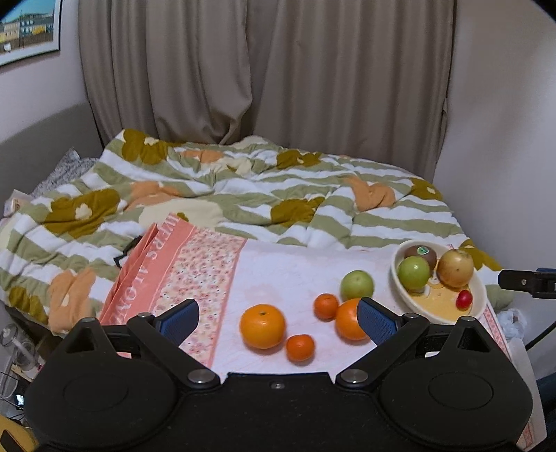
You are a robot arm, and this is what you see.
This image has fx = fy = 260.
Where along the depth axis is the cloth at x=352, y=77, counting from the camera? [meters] roughly 1.138 meters
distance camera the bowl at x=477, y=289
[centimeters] roughly 37.2 centimeters
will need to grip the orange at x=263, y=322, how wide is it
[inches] roughly 2.2 inches
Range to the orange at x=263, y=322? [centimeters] roughly 30.1 centimeters
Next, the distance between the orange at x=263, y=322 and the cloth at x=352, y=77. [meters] roughly 1.345 meters
